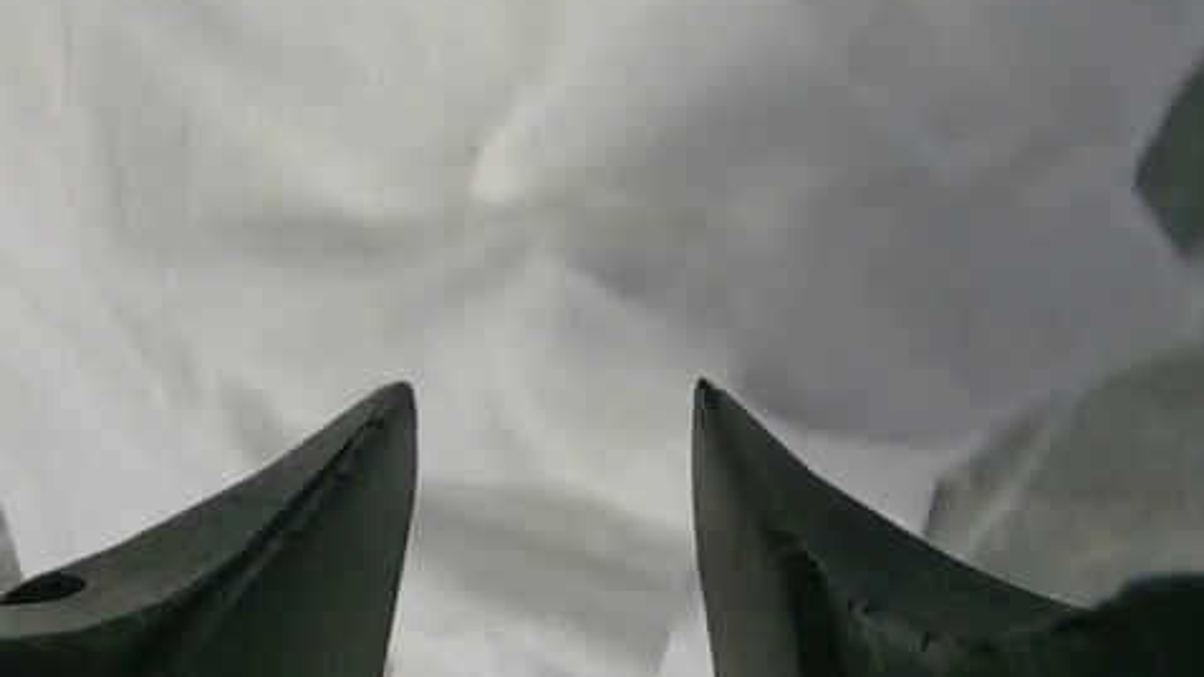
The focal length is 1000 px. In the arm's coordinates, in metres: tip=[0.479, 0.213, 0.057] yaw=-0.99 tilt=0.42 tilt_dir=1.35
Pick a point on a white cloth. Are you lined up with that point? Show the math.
White cloth: at (541, 49)
Going straight down, the gripper lands at: (620, 278)
Error right in the image ≈ -0.014 m
Error up in the image ≈ 0.041 m
Image right, in the arm's axes = (cos(yaw), sin(yaw)) = (cos(-0.99), sin(-0.99)) = (0.549, -0.836)
Image up, in the arm's axes = (-sin(yaw), cos(yaw)) = (0.836, 0.549)
Move = error right × image right + error up × image up = -0.014 × (0.549, -0.836) + 0.041 × (0.836, 0.549) = (0.027, 0.034) m
Target = tip + move = (0.479, 0.213) + (0.027, 0.034) = (0.506, 0.247) m
Distance to move = √(0.027² + 0.034²) = 0.043 m
Lined up (within 0.02 m)? 0.043 ≥ 0.02, so no
